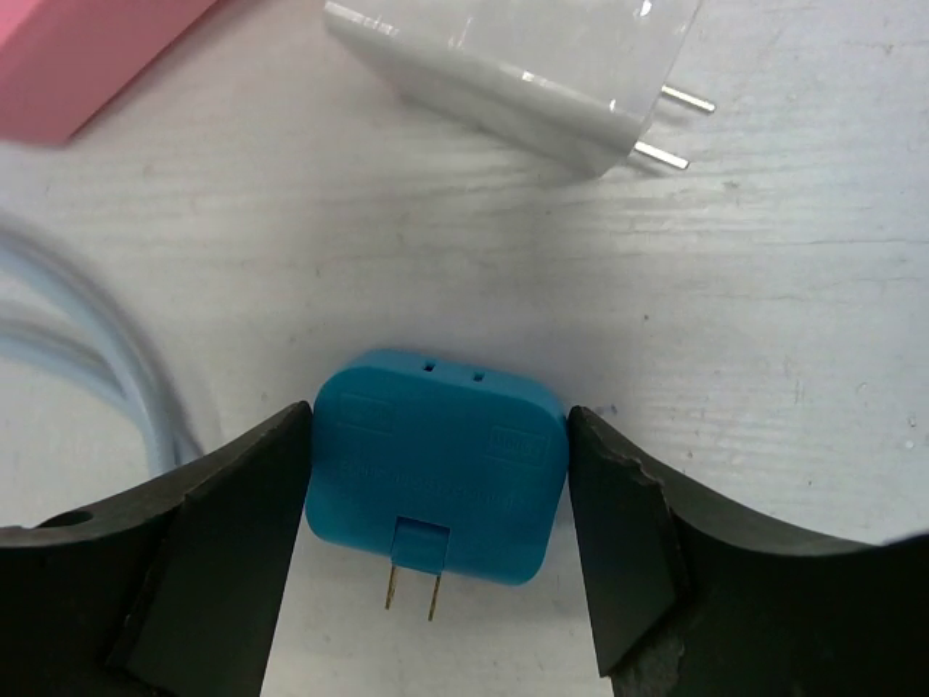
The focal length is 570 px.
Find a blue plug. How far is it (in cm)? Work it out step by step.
Location: (440, 458)
Opposite edges: (314, 463), (554, 513)
Size in the image = √((554 - 314)² + (513 - 463)²) = 245 px
Real size ≈ 6.1 cm
Depth = focal length · real size / size in the image = 570 · 6.1 / 245 = 14.2 cm
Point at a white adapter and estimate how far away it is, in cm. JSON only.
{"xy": [559, 76], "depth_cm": 8.9}
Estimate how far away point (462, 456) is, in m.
0.137
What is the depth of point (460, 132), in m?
0.144
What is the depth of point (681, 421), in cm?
15.3
